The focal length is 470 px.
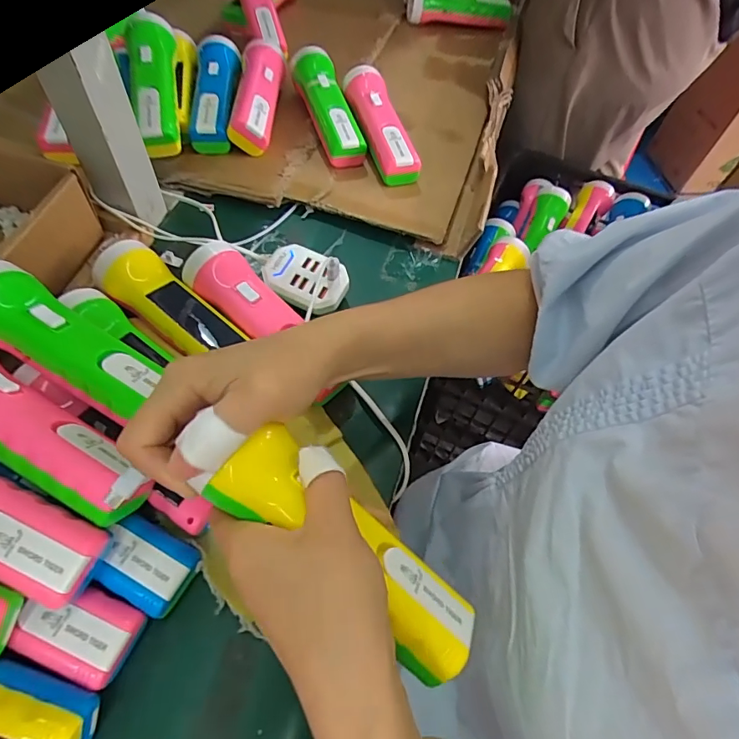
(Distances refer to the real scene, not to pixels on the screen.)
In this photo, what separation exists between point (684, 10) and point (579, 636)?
73.0cm

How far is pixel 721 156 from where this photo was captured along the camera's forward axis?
1633 millimetres

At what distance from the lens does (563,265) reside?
11.41 inches

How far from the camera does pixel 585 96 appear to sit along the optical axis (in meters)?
0.664

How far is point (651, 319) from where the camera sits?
0.247m

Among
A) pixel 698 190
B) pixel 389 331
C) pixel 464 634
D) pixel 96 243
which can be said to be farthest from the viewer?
pixel 698 190

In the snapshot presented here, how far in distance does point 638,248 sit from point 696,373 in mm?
106

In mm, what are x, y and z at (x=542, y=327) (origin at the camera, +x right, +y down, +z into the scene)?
(116, -28, 314)

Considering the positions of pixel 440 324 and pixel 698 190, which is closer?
pixel 440 324

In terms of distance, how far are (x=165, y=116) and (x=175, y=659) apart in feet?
1.546

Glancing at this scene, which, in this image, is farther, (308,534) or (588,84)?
(588,84)

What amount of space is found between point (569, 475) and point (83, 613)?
27.6cm

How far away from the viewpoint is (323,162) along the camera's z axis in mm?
535

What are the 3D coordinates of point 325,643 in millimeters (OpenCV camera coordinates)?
(-17, 106, 180)

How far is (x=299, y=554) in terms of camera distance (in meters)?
0.198

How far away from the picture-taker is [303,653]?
0.584 feet

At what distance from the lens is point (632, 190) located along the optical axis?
70.7 cm

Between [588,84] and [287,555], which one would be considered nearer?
[287,555]

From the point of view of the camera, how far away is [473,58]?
71.4 centimetres

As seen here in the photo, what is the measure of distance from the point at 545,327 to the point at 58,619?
1.104ft

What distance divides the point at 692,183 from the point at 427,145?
1.660m

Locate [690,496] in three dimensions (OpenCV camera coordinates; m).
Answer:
(0.120, 0.047, 0.175)

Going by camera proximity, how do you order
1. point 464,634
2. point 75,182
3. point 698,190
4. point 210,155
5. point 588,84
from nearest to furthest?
point 464,634
point 75,182
point 210,155
point 588,84
point 698,190
